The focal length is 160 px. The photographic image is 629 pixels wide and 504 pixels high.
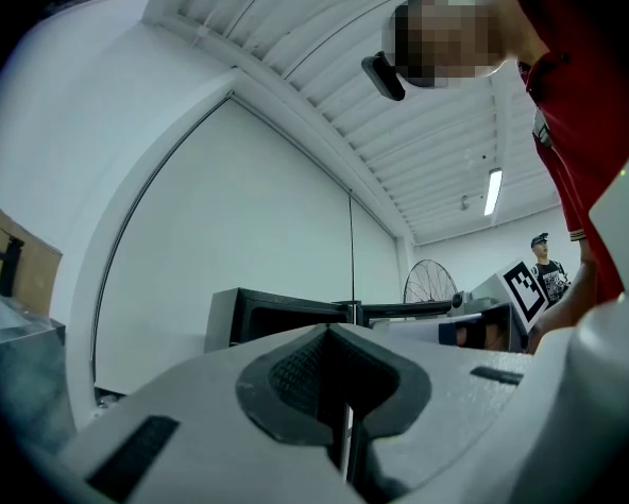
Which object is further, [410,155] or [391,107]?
[410,155]

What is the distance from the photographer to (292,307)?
404 millimetres

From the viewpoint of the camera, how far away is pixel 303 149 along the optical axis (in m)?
1.643

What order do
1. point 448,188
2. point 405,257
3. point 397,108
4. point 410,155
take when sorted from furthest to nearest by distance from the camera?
1. point 405,257
2. point 448,188
3. point 410,155
4. point 397,108

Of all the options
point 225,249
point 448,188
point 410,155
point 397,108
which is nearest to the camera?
point 225,249

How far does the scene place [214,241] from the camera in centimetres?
84.5

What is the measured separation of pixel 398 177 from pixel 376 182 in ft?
1.303

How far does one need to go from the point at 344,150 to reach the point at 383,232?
5.861ft

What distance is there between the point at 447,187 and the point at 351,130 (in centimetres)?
212.4

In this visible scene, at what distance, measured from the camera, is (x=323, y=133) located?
1.590 m

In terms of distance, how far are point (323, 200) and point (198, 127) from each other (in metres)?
1.350

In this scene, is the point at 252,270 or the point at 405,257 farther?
the point at 405,257

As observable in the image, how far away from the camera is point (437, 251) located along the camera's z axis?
3708mm

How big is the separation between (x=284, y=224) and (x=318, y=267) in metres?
0.477

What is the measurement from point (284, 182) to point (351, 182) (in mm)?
1178

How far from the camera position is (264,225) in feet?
3.661

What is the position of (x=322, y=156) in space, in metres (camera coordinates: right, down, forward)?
(0.089, -1.175, 1.795)

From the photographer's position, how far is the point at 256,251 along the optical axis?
103.0 cm

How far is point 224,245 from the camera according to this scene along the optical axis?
2.913 feet

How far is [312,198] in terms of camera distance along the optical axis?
1.607 meters

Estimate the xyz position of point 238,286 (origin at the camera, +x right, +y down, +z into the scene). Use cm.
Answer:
(-44.7, 20.4, 89.2)

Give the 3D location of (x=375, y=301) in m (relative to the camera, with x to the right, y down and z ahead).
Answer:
(0.841, 0.692, 2.085)
